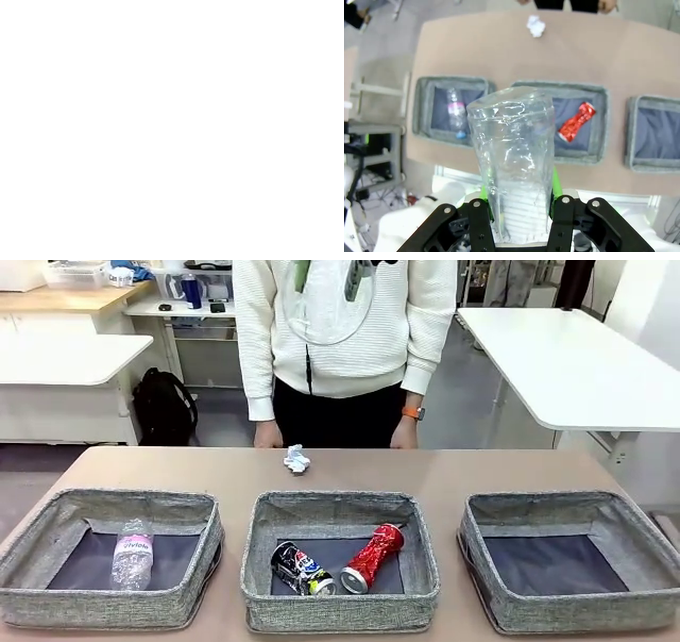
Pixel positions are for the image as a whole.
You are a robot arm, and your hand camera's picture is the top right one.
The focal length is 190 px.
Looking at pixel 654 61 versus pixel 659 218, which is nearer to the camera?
pixel 654 61

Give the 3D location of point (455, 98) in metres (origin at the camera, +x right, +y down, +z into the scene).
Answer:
(-0.189, -0.108, 0.626)

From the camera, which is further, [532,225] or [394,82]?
[394,82]

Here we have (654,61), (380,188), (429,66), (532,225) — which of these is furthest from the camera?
(380,188)

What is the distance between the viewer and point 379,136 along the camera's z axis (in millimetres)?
1581

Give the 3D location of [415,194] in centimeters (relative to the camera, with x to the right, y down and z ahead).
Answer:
(-105.1, 69.5, 185.2)

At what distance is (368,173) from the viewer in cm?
171.7

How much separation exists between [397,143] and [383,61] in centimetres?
111.0

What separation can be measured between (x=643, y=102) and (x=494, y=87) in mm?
485

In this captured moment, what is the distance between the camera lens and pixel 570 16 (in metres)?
0.559

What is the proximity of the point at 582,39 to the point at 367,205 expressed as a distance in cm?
315.0

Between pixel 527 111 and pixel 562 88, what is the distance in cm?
49.8

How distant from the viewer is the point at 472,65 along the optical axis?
0.653 metres

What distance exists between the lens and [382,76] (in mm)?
1923

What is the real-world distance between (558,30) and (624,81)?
276 mm

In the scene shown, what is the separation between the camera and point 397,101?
184.2 centimetres

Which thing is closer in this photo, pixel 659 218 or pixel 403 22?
pixel 659 218

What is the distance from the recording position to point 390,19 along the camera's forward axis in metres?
1.903

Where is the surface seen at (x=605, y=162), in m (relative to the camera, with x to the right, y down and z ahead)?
(0.301, 0.102, 0.556)

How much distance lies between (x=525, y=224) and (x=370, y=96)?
269.4 centimetres

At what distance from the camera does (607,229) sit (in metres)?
0.083

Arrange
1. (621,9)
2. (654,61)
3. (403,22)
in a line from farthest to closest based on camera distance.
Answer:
(403,22) → (621,9) → (654,61)

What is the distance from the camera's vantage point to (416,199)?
1.830 metres
